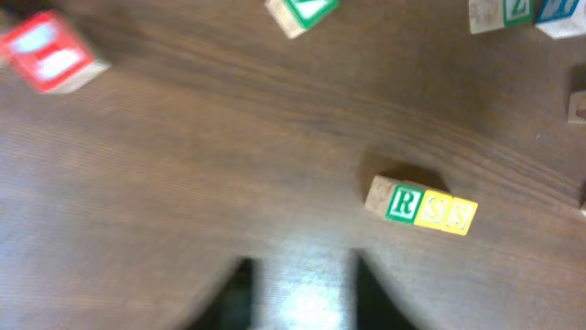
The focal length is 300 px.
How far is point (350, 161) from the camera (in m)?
0.25
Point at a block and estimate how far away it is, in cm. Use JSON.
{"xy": [495, 14], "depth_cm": 23.4}
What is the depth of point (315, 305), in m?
0.27
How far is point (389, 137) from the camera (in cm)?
25.6
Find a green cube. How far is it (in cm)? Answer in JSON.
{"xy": [407, 196], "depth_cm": 23.7}
